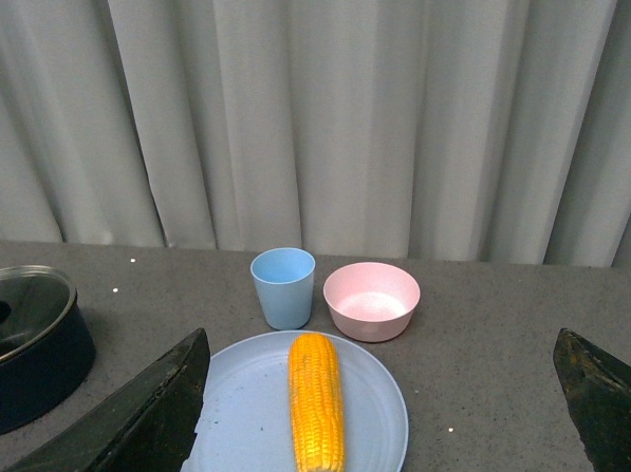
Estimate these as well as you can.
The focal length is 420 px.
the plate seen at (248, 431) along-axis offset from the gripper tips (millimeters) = 184
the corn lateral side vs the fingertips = left
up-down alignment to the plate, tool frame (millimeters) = down 289
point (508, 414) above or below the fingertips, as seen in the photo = below
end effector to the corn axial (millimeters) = 175
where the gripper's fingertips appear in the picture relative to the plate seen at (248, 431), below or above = above
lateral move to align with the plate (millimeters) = left 95
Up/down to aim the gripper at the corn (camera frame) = down
